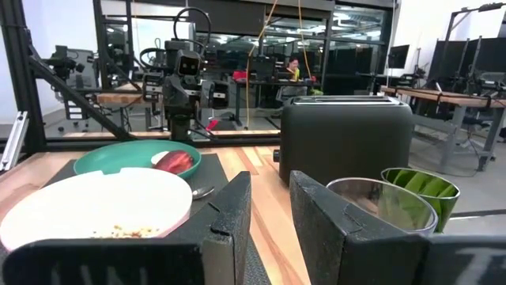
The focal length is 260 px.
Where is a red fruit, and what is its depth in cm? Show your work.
Location: (175, 163)
Endpoints: (158, 162), (192, 162)
Span in pixels = 192 - 158 = 34 px
True span ≈ 6.4 cm
Distance = focal length · true span / span in pixels = 260 · 6.4 / 34 = 48.9 cm
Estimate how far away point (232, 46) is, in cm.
460.6
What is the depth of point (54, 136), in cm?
71.5
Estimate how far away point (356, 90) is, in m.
5.105
